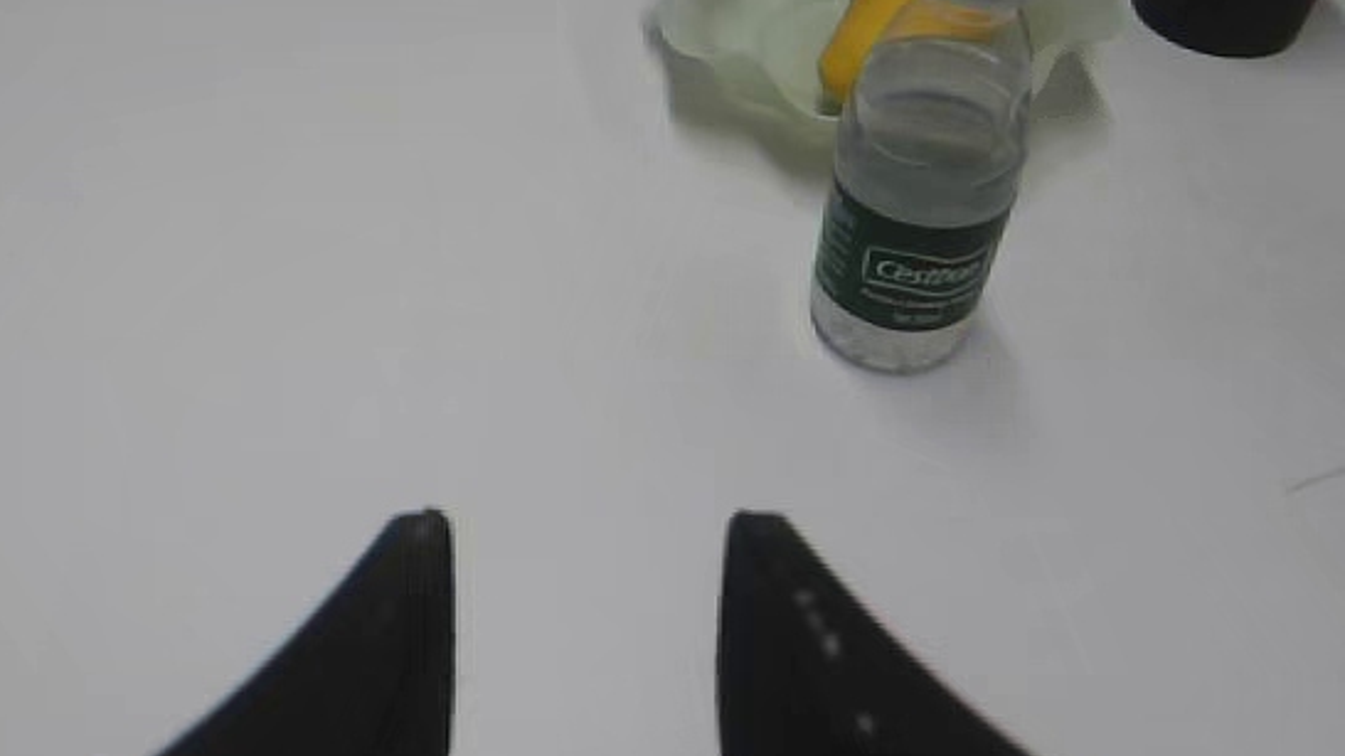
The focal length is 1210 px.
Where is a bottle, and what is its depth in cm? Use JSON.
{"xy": [932, 136], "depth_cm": 37.4}
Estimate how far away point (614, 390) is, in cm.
44.5
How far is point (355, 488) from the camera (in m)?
0.417
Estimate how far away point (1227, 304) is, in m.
0.471
